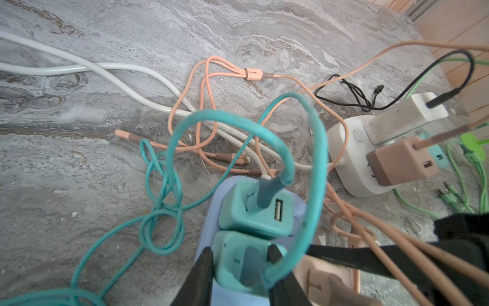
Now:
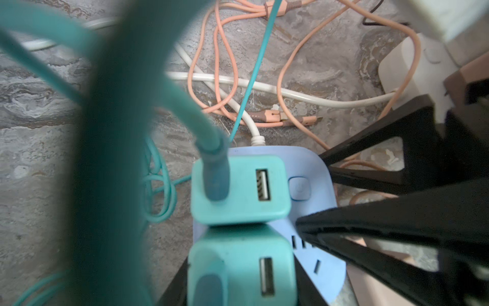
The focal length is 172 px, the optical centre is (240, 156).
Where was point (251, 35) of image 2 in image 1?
[231, 85]
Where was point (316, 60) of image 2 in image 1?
[280, 115]
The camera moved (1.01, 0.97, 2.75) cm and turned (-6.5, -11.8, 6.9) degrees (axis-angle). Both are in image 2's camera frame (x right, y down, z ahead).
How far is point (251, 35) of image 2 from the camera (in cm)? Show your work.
Match in image 1: (231, 85)
Lens distortion: small, but non-square pixels can throw off triangulation
Depth ≈ 18.6 cm
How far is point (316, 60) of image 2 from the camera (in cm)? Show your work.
Match in image 1: (280, 115)
Lens distortion: small, but non-square pixels can throw off triangulation
Depth ≈ 18.4 cm
